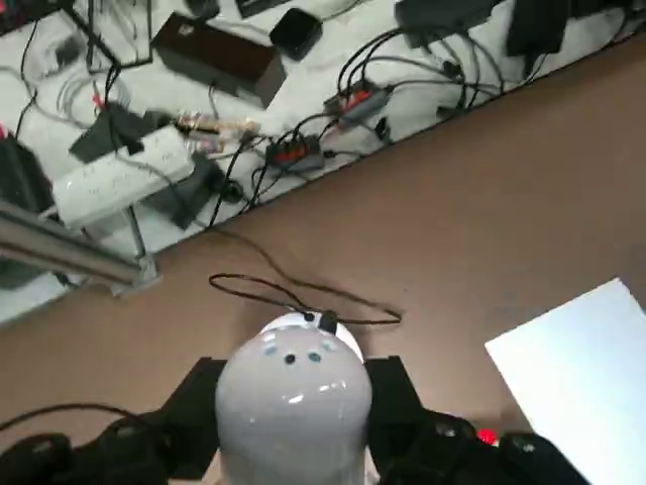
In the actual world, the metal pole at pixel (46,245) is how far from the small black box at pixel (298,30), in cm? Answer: 53.6 cm
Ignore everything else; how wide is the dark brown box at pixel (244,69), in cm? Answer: 9.2 cm
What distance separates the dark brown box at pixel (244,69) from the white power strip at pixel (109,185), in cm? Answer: 28.6 cm
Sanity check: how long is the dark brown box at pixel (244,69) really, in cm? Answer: 24.0 cm
